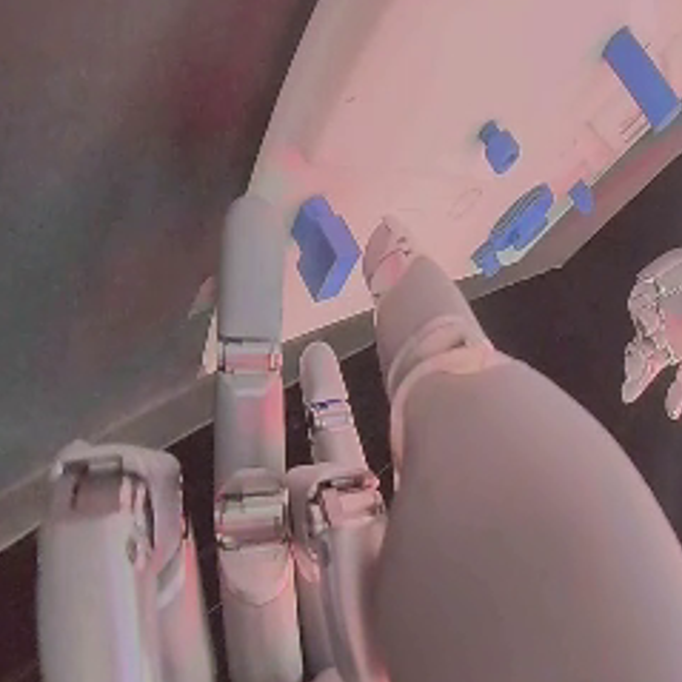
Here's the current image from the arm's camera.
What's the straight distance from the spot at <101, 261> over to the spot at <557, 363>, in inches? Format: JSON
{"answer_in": 43.1}
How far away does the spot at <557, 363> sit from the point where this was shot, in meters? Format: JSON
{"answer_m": 0.966}
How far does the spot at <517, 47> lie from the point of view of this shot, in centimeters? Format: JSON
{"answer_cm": 10.1}
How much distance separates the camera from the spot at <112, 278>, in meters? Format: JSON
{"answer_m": 0.112}
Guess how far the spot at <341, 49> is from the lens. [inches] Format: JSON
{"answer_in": 3.3}
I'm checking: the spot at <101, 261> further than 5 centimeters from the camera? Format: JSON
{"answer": true}
